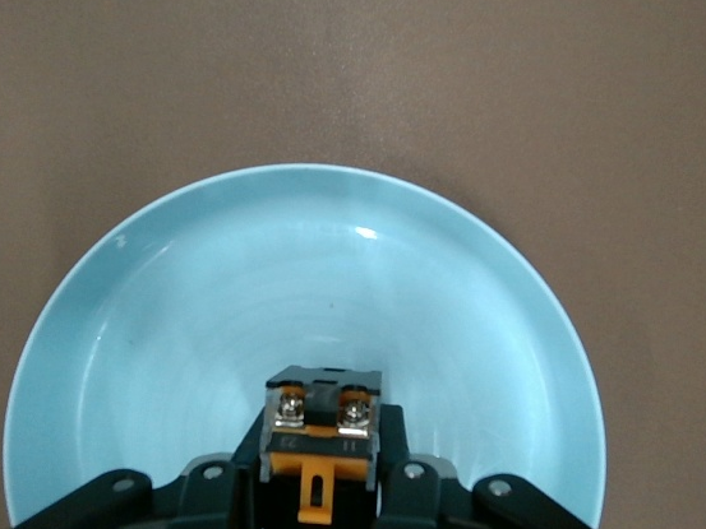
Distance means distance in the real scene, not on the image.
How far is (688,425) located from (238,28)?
0.689 ft

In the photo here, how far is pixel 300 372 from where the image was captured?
5.98 inches

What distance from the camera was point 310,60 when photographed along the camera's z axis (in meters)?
0.167

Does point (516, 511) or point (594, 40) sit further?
point (594, 40)

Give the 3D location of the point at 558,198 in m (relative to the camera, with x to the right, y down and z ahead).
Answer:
(0.071, -0.023, 0.169)

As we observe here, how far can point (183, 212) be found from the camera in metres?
0.155

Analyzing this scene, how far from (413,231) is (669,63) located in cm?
10.8

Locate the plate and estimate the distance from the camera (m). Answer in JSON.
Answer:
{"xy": [203, 284], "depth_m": 0.163}

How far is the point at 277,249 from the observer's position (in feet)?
0.534

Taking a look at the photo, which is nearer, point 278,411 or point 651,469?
point 278,411

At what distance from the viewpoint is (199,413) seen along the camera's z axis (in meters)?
0.167

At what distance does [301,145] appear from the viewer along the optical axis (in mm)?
168

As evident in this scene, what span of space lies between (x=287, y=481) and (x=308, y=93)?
12.1 cm

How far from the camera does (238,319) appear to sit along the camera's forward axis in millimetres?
165

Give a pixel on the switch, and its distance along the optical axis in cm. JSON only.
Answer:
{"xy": [323, 427], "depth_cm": 12.9}

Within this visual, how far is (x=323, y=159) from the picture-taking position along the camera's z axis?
0.169m

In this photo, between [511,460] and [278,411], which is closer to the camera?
[278,411]

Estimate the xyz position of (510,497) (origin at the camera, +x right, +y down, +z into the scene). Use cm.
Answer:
(3.4, 5.0, 10.5)

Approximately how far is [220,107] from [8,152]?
0.074m
